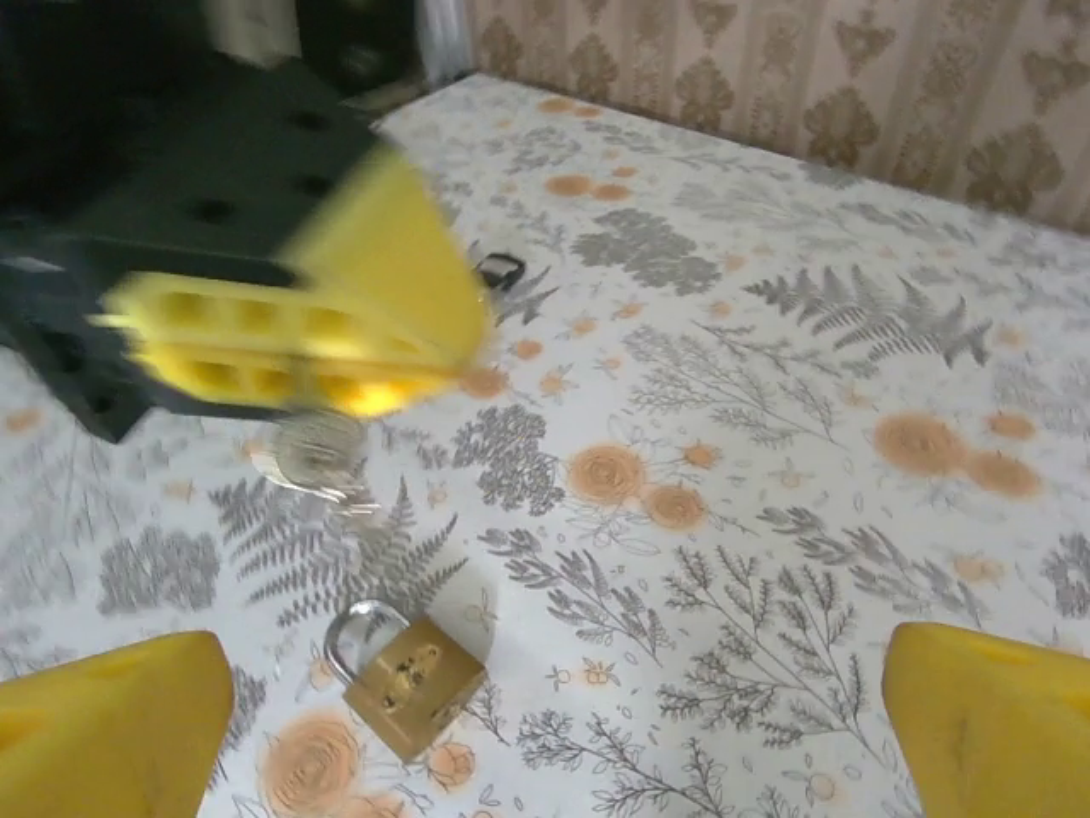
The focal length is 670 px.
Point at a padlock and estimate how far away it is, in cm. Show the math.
Location: (401, 677)
Endpoints: (356, 711), (435, 623)
Apparent size = sqrt((435 - 356)**2 + (711 - 623)**2) = 118 px
True size ~ 4.7 cm
Depth = focal length * true size / apparent size = 670 * 4.7 / 118 = 26.7 cm
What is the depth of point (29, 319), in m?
0.117
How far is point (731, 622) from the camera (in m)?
0.301
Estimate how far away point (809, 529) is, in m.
0.333
